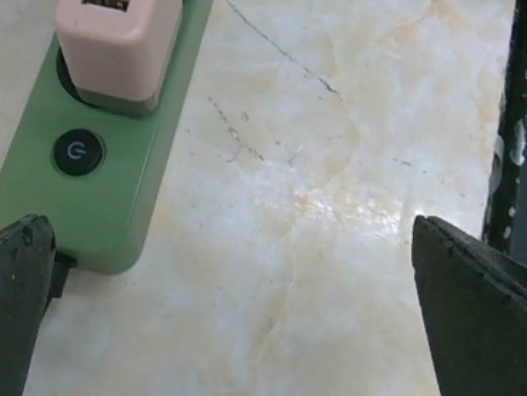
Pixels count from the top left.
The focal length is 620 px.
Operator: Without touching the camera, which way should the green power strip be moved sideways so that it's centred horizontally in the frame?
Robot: Right.
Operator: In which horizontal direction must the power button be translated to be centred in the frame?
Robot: Right.
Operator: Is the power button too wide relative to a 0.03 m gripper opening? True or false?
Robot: False.
